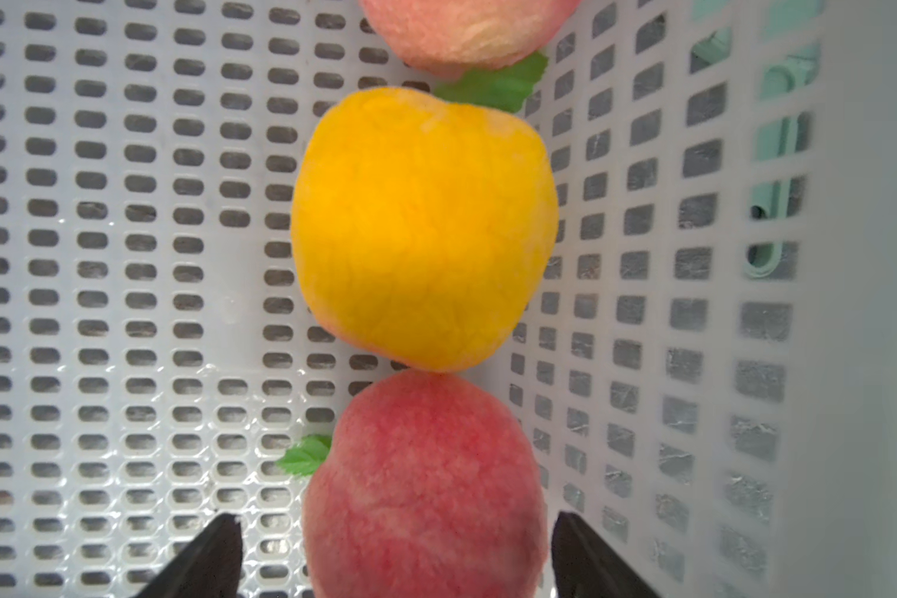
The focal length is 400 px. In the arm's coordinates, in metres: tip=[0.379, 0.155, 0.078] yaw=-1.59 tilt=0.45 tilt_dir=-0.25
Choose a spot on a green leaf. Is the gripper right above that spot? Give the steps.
Green leaf: at (303, 460)
Spot straight below the gripper: (396, 540)
Offset right in the image ≈ -0.028 m
Offset up in the image ≈ 0.000 m
Image right, in the arm's axes = (cos(yaw), sin(yaw)) = (cos(-1.59), sin(-1.59)) = (-0.019, -1.000)
Image up, in the arm's axes = (-sin(yaw), cos(yaw)) = (1.000, -0.019)
Move = offset right × image right + offset up × image up = -0.028 × (-0.019, -1.000) + 0.000 × (1.000, -0.019) = (0.001, 0.028) m
New position = tip + move = (0.379, 0.155) + (0.001, 0.028) = (0.380, 0.183) m
Length of the move = √(0.001² + 0.028²) = 0.028 m
Lined up (within 0.02 m)? 0.028 ≥ 0.02, so no
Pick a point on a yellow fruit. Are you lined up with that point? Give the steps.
Yellow fruit: at (424, 197)
Spot straight below the gripper: (396, 540)
Offset right in the image ≈ 0.005 m
Offset up in the image ≈ 0.074 m
Image right, in the arm's axes = (cos(yaw), sin(yaw)) = (cos(-1.59), sin(-1.59)) = (-0.019, -1.000)
Image up, in the arm's axes = (-sin(yaw), cos(yaw)) = (1.000, -0.019)
Move = offset right × image right + offset up × image up = 0.005 × (-0.019, -1.000) + 0.074 × (1.000, -0.019) = (0.074, -0.006) m
New position = tip + move = (0.379, 0.155) + (0.074, -0.006) = (0.453, 0.149) m
Length of the move = √(0.074² + (-0.006)²) = 0.074 m
Lined up (within 0.02 m)? 0.074 ≥ 0.02, so no
